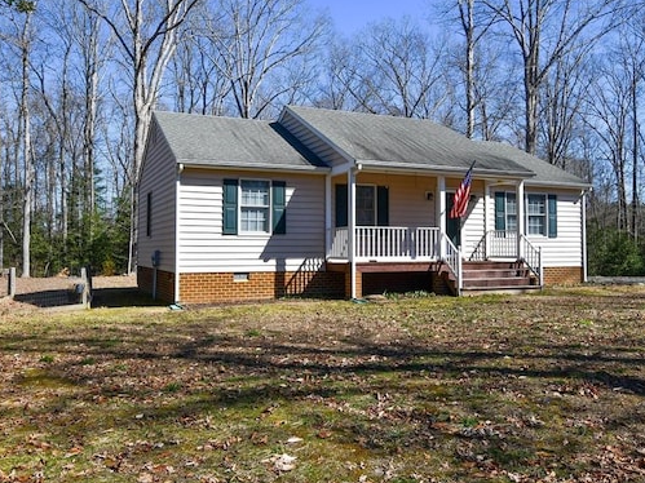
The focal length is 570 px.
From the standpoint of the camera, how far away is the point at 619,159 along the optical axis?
3566 centimetres

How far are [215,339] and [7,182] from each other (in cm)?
2938

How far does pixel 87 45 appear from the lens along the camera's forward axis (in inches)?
1209

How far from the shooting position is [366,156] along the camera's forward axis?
1339cm

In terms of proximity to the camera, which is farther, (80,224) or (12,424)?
(80,224)

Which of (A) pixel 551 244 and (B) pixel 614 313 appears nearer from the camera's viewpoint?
(B) pixel 614 313

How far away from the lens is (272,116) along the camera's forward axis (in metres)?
34.7

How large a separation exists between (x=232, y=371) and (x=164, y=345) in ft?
6.51

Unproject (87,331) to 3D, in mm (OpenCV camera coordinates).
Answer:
(-3863, 1472, 9315)

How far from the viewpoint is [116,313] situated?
11.9 meters

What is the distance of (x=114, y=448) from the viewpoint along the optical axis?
4.25 m

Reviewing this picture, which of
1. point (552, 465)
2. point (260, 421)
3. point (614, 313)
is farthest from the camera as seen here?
point (614, 313)

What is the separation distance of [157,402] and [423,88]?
106 feet

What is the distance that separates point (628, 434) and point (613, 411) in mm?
557

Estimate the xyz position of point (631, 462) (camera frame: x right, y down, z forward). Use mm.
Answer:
(2118, 1518, 3916)

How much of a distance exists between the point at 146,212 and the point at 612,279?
15.6m

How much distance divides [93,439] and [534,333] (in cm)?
647

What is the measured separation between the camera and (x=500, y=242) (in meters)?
16.4

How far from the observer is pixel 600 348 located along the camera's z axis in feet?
24.5

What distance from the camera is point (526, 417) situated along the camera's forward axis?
4813 mm

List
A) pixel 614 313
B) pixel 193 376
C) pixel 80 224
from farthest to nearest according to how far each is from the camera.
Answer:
1. pixel 80 224
2. pixel 614 313
3. pixel 193 376

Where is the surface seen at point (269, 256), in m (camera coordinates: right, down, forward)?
(-1.29, 0.36, 13.74)

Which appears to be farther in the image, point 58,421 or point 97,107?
point 97,107
